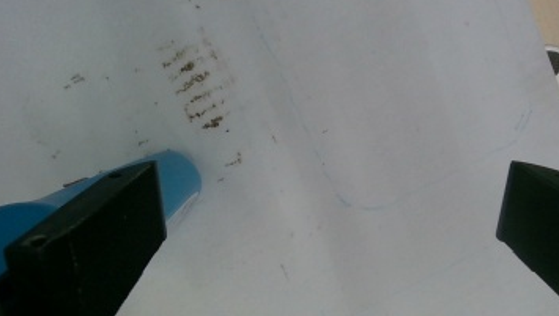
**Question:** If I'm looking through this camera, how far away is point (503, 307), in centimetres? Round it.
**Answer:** 28 cm

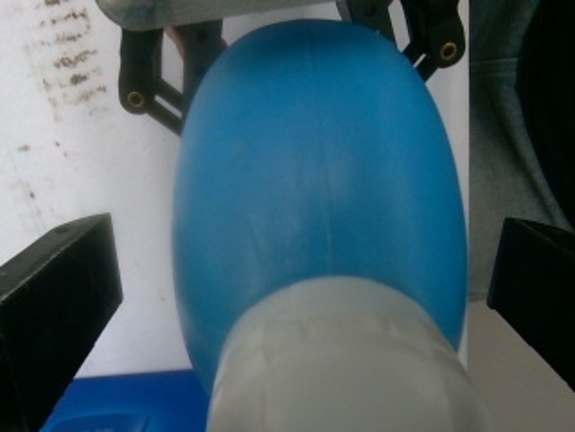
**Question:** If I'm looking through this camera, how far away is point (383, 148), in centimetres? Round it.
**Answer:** 9 cm

